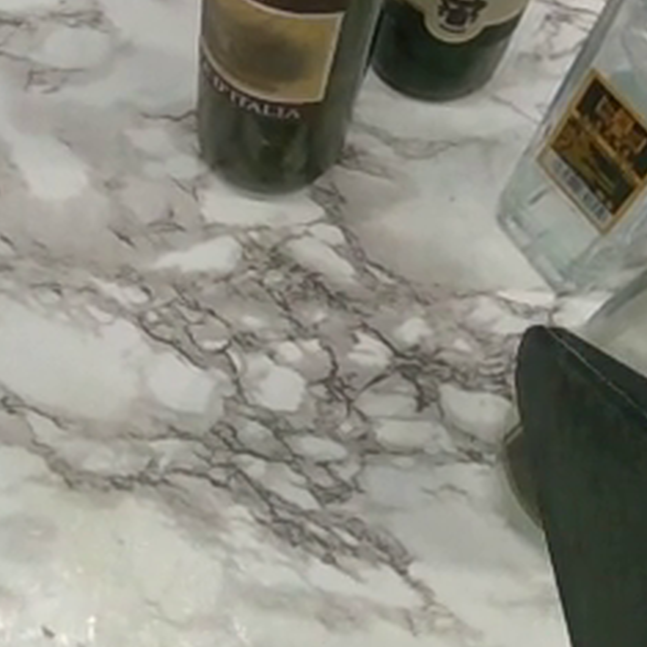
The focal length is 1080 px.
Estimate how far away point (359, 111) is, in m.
0.56
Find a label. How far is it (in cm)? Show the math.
Position in the image: (601, 158)
Opposite edges: (564, 117), (638, 191)
Apparent span = √((638 − 564)² + (191 − 117)²) = 105 px
Physical span ≈ 4.2 cm
Distance = focal length × physical span ÷ apparent span = 1080 × 4.2 ÷ 105 = 43.2 cm
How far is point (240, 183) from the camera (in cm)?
52.4
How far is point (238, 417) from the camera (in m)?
0.47
